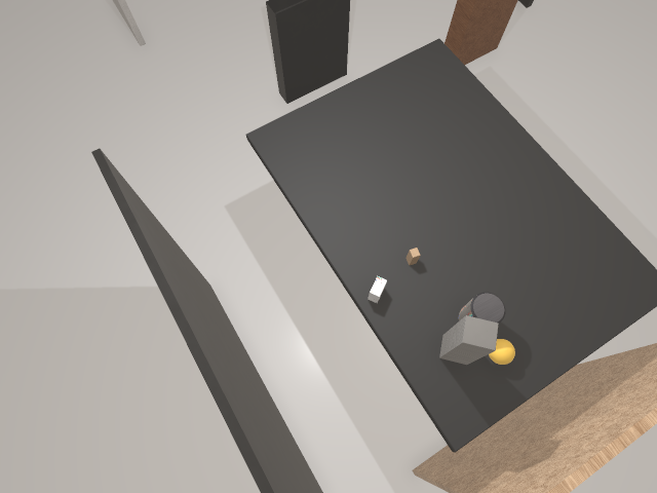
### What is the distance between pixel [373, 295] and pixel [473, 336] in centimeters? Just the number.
25.7

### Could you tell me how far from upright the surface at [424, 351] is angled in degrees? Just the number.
90

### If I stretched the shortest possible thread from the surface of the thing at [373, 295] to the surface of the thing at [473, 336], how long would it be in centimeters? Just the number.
16.8

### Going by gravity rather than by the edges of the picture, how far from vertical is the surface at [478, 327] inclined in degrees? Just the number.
90

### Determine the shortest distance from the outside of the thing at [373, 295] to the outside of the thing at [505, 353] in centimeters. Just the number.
26.6

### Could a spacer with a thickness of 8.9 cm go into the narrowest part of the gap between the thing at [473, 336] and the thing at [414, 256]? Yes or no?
Yes

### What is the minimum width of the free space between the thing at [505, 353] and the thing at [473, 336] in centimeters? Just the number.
3.6

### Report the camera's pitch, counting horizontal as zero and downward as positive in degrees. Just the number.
68

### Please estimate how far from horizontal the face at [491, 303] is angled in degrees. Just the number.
0

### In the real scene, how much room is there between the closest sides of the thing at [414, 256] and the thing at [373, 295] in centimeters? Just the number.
8.5

